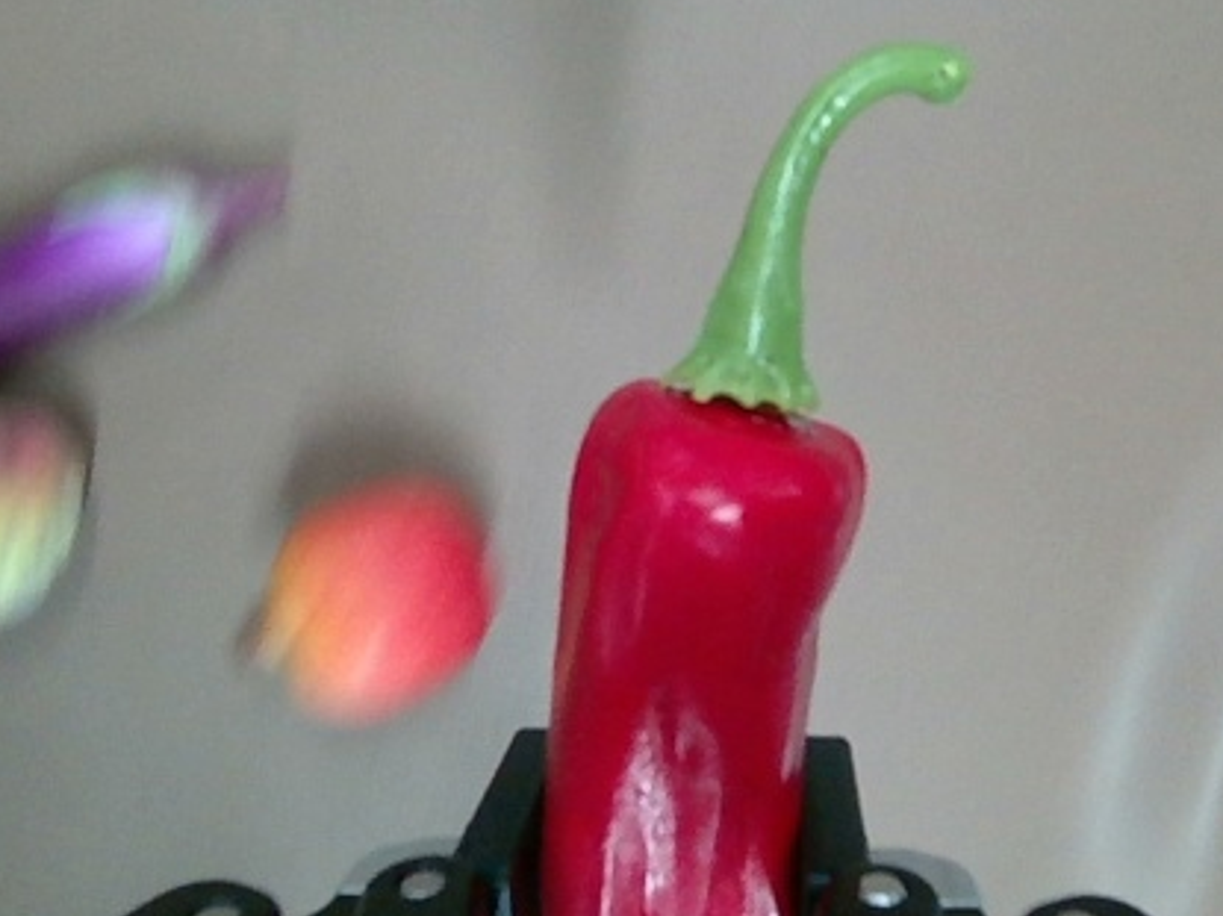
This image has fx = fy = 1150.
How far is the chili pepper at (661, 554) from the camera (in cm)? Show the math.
True span: about 3.1 cm
Opposite edges: (567, 537), (831, 586)
Apparent span = sqrt((831 - 567)^2 + (586 - 537)^2) = 269 px
Depth = focal length * true span / apparent span = 1150 * 3.1 / 269 = 13.3 cm
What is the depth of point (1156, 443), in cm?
48.5
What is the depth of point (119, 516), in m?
0.428
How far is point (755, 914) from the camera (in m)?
0.126
